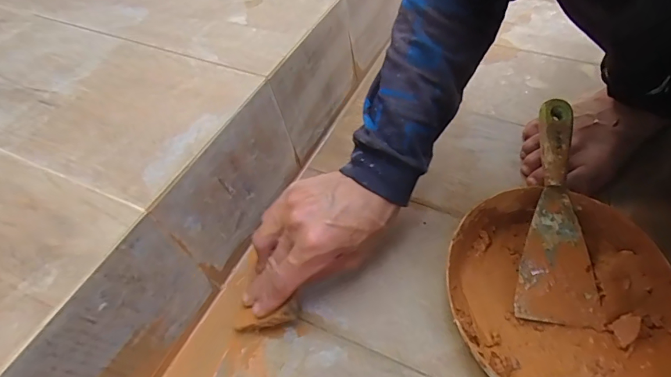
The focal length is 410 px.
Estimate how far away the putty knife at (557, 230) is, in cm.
37.6
